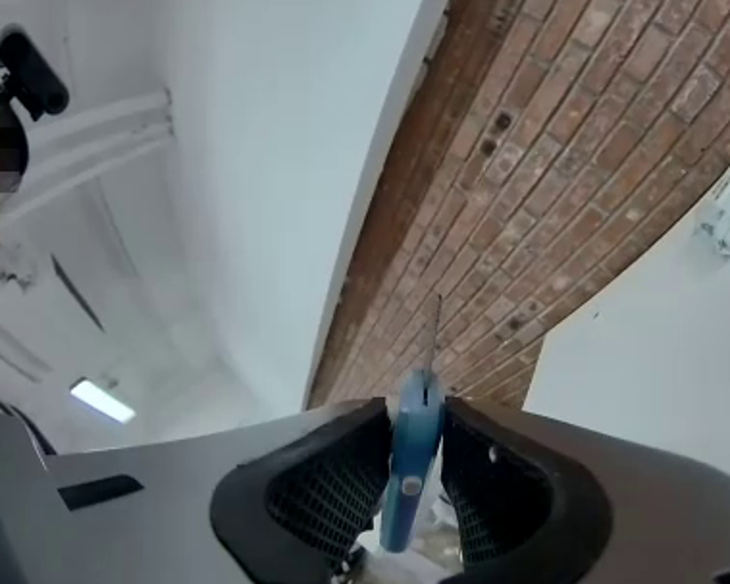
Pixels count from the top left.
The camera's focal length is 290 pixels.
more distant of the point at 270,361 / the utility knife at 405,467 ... The point at 270,361.
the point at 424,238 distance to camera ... 848 mm.
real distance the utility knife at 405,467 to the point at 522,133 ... 653 mm.
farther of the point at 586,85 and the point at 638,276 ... The point at 638,276.
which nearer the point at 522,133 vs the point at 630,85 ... The point at 630,85.
